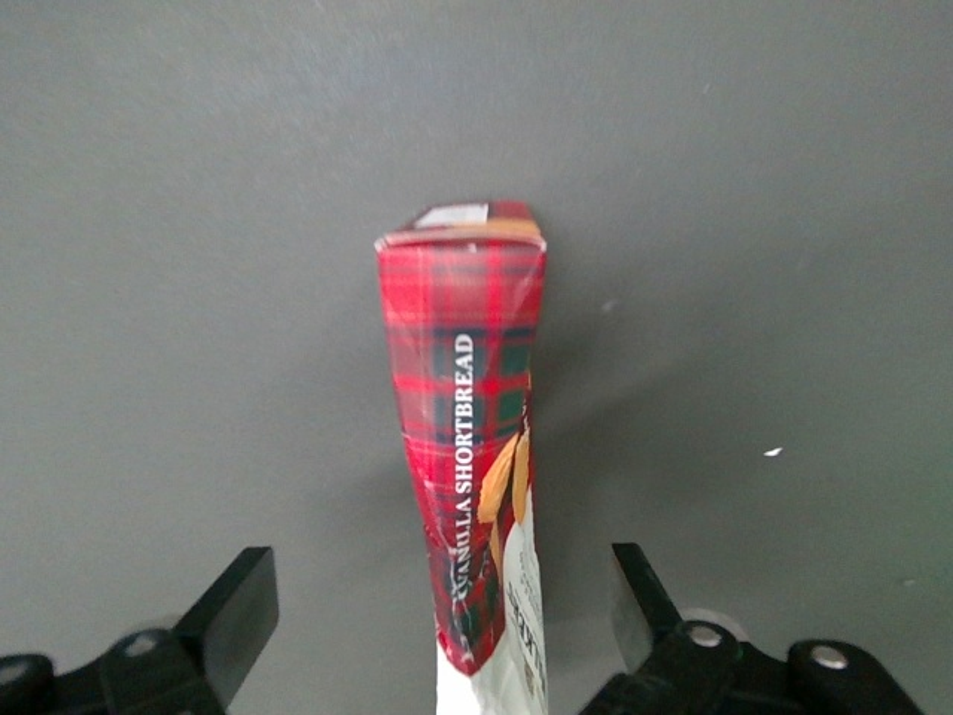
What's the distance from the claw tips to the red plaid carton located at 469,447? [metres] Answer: 0.03m away.
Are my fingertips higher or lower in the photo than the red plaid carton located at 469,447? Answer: In the photo, the fingertips appear lower than the red plaid carton located at 469,447.
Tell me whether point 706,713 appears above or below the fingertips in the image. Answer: In the image, point 706,713 is below the fingertips.
